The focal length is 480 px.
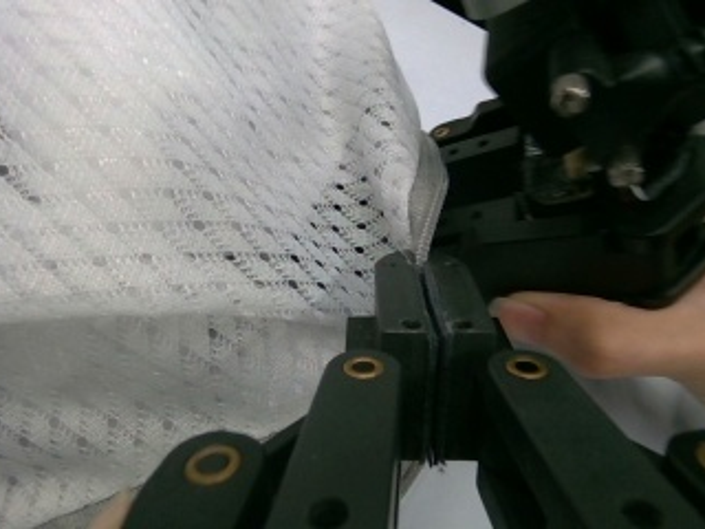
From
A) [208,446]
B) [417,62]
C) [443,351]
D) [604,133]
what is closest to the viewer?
[208,446]

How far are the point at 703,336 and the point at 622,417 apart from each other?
0.082 m

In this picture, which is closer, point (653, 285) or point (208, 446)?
point (208, 446)

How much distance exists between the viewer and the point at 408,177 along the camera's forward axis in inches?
5.85

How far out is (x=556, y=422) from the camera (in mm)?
60

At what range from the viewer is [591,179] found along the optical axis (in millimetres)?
117

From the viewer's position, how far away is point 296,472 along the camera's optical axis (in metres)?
0.053

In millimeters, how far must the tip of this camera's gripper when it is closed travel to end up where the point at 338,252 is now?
39

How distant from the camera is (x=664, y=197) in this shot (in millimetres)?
105

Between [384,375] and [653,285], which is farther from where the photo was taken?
[653,285]

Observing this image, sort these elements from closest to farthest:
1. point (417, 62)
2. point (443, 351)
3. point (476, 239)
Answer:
point (443, 351) → point (476, 239) → point (417, 62)

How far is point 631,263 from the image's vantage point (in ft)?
0.371

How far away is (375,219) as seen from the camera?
0.500ft

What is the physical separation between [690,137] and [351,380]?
0.092 meters

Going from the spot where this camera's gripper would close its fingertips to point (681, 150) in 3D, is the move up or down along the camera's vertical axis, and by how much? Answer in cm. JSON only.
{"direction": "up", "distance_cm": 3.3}

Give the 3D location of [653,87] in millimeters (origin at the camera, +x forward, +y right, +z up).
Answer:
(91, 59, 35)

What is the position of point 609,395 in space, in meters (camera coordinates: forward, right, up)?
(0.188, 0.103, -0.053)

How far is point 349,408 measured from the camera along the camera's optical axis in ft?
0.207

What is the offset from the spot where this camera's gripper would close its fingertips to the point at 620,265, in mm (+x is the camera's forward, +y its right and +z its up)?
(2, 53, 7)

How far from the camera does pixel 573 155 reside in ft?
0.390

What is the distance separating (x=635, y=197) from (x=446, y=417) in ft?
0.233

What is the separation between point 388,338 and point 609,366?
0.074 m

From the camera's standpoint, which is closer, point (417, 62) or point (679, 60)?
point (679, 60)

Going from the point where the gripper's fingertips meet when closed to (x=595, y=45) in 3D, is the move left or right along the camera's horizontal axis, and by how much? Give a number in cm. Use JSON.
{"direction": "right", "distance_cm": 3.6}

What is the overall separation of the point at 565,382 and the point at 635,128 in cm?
6.1

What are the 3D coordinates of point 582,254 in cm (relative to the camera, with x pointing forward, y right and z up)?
(11.9, 5.8, 0.3)

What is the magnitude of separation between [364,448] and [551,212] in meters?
0.093
